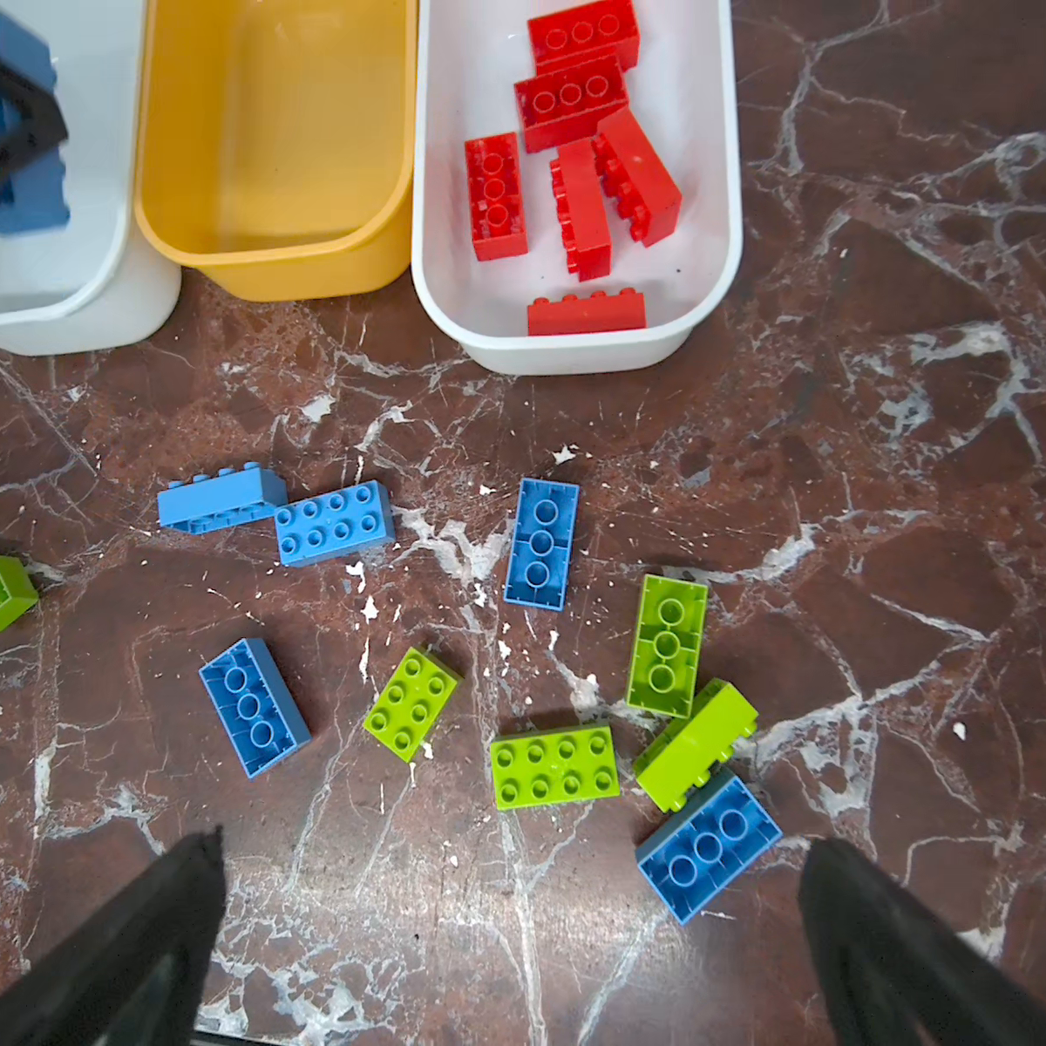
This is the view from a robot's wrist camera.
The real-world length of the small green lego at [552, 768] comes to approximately six centimetres.
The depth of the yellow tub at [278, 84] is forty-one centimetres.
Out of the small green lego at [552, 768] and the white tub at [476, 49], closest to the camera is the small green lego.
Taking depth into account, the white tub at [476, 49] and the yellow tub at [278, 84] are fourteen centimetres apart.
